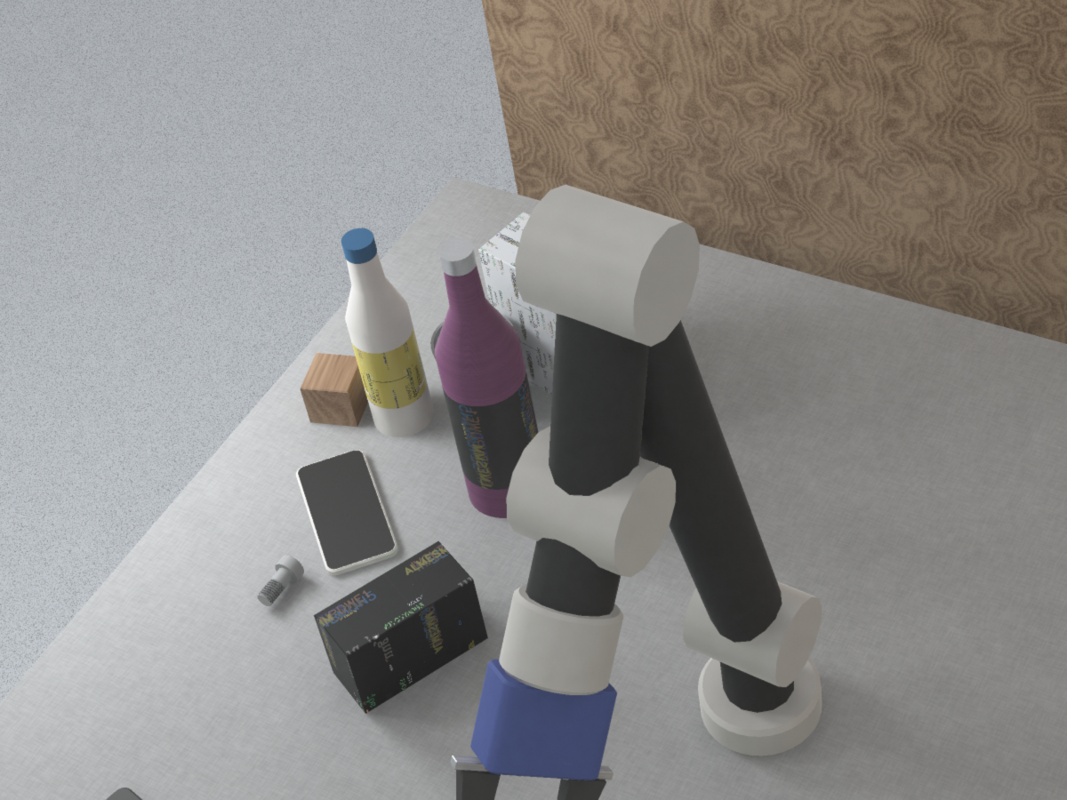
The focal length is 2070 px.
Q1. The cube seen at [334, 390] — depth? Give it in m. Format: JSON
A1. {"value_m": 2.00}

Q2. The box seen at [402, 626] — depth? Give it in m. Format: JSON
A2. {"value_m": 1.75}

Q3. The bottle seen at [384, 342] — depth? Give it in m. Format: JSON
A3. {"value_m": 1.93}

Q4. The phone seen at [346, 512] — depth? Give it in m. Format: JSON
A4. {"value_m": 1.95}

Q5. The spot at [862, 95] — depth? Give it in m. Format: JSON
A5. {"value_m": 2.07}

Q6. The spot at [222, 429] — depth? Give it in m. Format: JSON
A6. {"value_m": 2.99}

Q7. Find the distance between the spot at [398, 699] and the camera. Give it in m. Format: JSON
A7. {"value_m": 1.80}

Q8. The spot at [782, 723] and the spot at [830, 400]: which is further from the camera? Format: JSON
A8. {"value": "spot at [830, 400]"}

